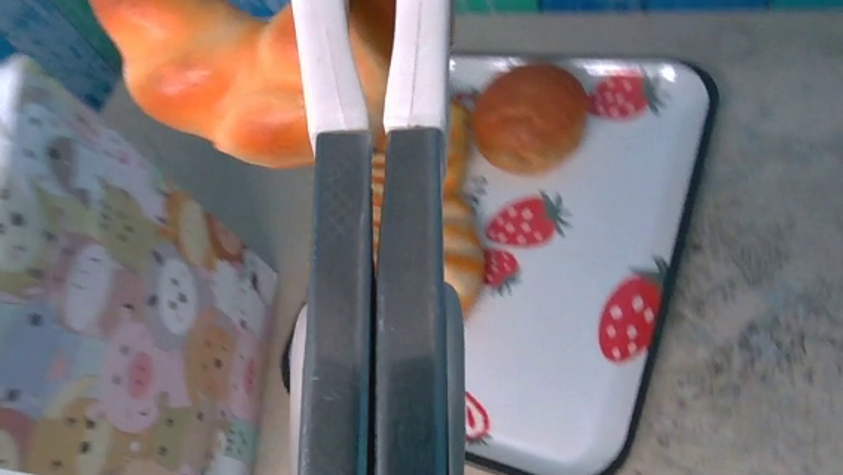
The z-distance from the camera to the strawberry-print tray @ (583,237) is seventeen inches.
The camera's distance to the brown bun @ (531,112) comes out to eighteen inches.
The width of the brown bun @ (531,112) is three inches.
